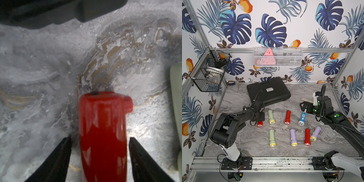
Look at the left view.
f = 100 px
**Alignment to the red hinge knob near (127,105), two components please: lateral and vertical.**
Translate 2.0 centimetres to the right and 4.3 centimetres up.

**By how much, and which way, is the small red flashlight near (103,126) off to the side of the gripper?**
Something like 0.2 centimetres to the right.

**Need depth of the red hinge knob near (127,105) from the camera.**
It's roughly 7.3 centimetres from the lens.

